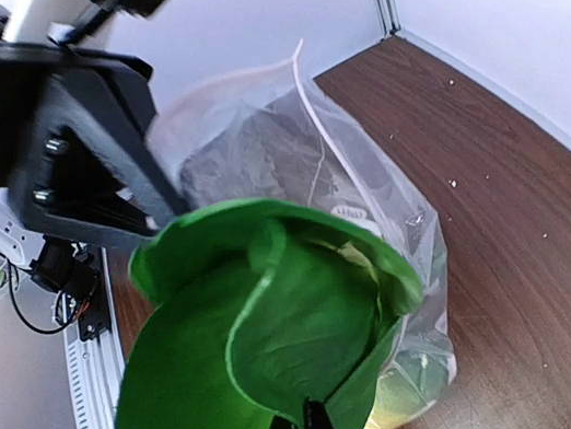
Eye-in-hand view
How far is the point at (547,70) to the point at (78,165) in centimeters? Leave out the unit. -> 54.9
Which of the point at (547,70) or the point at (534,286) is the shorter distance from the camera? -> point at (534,286)
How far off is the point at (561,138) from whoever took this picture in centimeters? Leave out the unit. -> 42.1
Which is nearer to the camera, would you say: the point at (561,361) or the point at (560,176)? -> point at (561,361)
